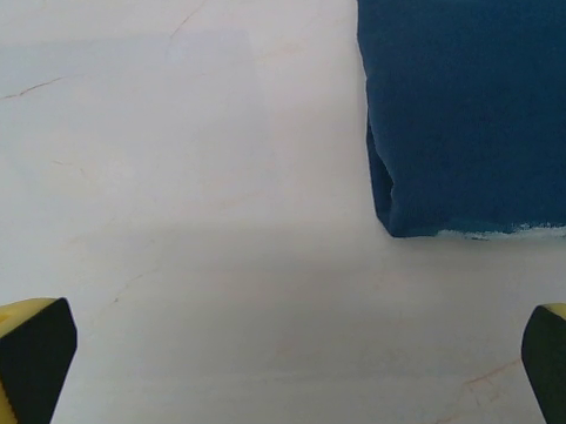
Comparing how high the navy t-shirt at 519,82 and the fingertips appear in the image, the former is higher.
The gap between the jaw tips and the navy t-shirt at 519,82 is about 14.2 cm.
